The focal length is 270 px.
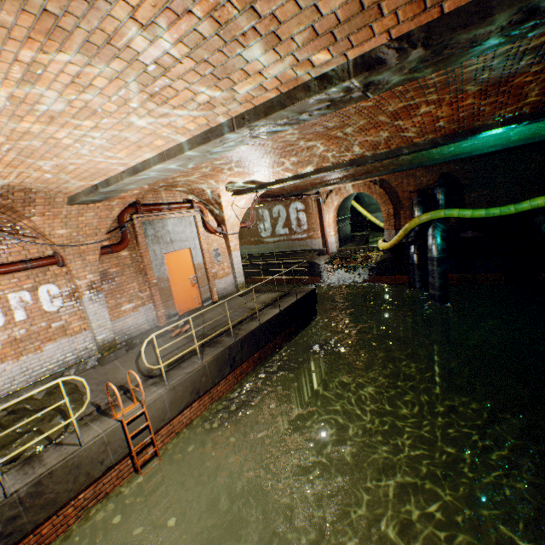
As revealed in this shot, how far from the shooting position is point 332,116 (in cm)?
436

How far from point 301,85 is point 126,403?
21.7ft

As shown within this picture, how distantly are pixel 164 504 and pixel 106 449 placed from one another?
2245mm

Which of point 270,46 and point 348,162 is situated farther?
point 348,162

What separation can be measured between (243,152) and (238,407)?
693cm

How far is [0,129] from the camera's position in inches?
114

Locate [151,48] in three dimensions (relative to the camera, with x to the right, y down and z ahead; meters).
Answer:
(-0.87, -1.60, 1.95)

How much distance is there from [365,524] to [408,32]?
10.4 metres

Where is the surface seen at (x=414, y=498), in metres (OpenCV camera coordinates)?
(4.15, 6.62, 7.98)

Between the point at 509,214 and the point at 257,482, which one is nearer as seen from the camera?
the point at 257,482

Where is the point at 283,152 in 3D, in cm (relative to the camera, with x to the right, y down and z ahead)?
(25, -277, 631)

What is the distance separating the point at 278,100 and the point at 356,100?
0.74 metres

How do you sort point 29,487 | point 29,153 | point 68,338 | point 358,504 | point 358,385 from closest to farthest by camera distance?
point 29,153 < point 29,487 < point 68,338 < point 358,504 < point 358,385

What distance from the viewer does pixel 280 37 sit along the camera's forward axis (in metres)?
1.90

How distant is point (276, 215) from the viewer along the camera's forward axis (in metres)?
20.4

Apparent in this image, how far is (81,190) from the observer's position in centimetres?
512

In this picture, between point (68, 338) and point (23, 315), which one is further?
point (68, 338)

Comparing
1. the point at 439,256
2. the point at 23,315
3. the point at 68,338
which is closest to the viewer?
the point at 23,315

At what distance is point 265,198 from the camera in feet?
41.8

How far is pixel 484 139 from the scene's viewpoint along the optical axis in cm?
861

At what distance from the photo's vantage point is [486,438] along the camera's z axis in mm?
9539

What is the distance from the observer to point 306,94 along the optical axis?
2.38 meters

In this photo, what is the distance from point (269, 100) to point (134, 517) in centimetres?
773
